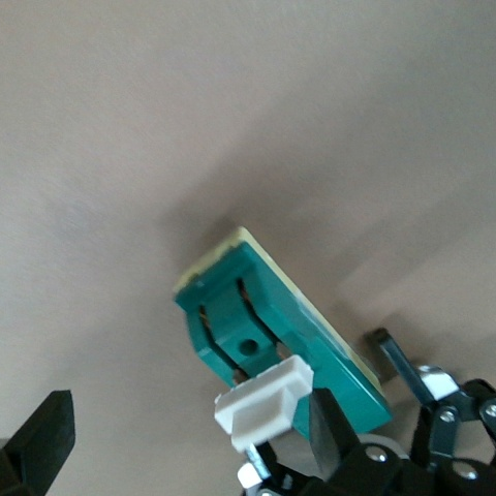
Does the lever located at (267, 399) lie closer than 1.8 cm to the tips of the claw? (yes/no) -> no
